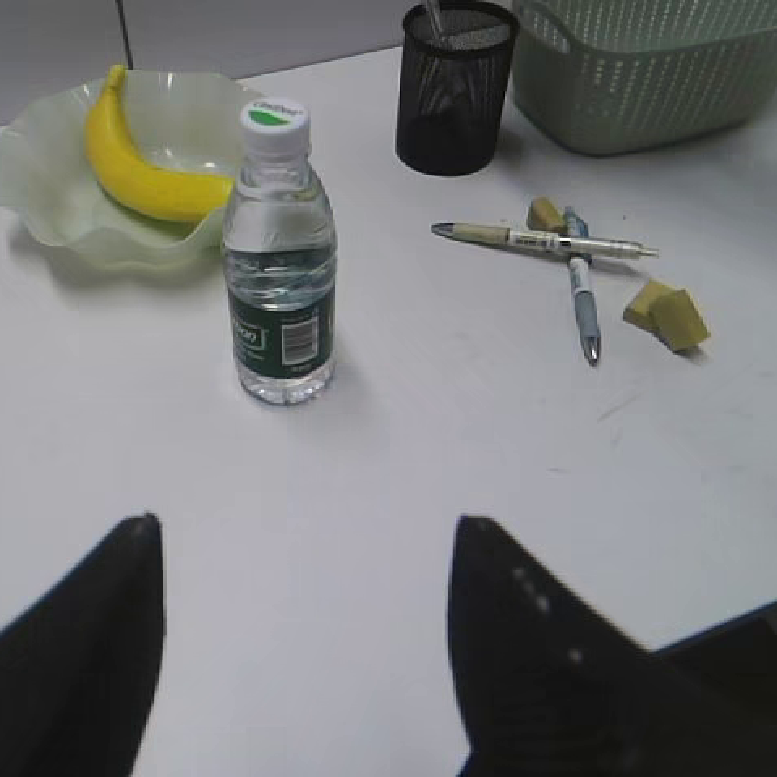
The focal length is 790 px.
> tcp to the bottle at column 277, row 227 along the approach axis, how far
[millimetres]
267 mm.
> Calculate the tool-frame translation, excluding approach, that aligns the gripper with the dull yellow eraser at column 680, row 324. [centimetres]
The gripper should go 22.0 cm right and 7.0 cm down.
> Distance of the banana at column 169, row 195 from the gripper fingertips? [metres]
Estimated at 0.450 m.
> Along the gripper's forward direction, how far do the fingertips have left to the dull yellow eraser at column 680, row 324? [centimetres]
About 33.8 cm along the axis.
